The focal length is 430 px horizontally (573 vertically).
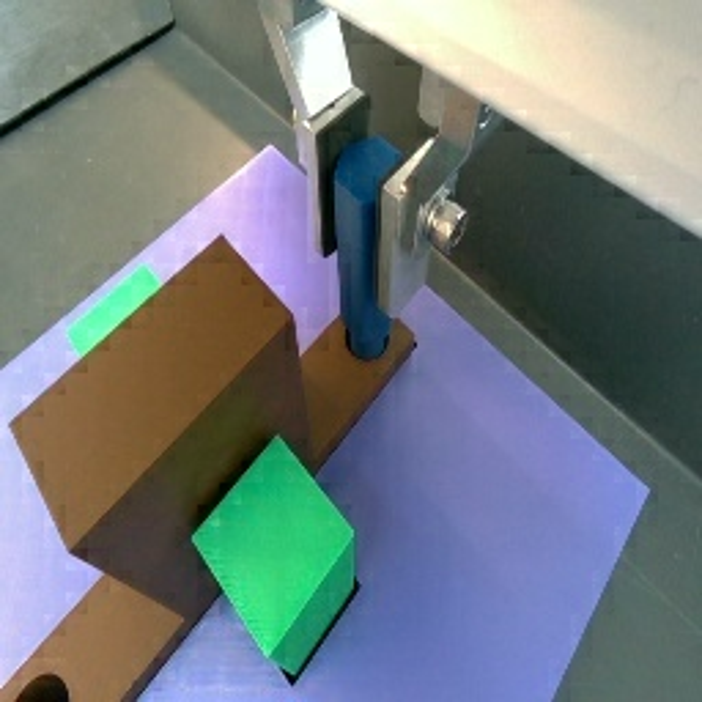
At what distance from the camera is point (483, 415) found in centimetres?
18.0

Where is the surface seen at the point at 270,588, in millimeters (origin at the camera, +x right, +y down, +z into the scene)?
(-18, 43, 102)

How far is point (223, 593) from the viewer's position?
0.154 metres

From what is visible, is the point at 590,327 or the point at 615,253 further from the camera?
the point at 590,327

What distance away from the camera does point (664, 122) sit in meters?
0.055

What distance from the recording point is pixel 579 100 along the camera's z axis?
6.0 cm

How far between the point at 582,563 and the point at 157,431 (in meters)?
0.149

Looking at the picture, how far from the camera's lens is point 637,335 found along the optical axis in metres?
0.219

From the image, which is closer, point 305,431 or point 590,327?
point 305,431

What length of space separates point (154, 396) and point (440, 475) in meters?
0.113

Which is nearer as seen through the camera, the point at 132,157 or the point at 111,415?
the point at 111,415

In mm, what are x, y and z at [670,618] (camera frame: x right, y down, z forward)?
(151, 93, 196)

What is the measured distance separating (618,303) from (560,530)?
110 millimetres

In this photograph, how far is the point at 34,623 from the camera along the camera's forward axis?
15.1cm

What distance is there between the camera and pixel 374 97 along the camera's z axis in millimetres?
281

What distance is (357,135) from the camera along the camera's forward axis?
138 millimetres

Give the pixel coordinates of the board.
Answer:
(308, 412)

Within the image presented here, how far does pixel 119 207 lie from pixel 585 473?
32.0 cm
